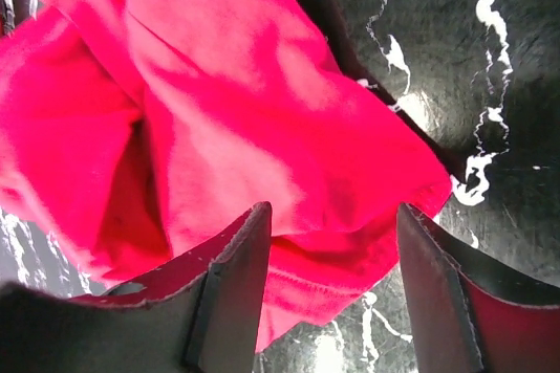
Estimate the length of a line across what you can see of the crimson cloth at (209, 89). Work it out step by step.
True size ≈ 13.0 cm
Edges: (52, 229), (301, 9)
Apparent size = √((301 - 52)² + (229 - 9)²) = 332 px
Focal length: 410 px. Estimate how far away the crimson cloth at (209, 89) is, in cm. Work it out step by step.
Distance from the camera = focal length × true size / apparent size = 410 × 13.0 / 332 = 16.1 cm
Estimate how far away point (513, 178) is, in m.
0.152
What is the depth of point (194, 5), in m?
0.165
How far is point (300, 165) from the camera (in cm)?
16.0
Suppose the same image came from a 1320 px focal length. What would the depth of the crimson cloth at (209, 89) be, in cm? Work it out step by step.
Distance from the camera = focal length × true size / apparent size = 1320 × 13.0 / 332 = 51.7 cm
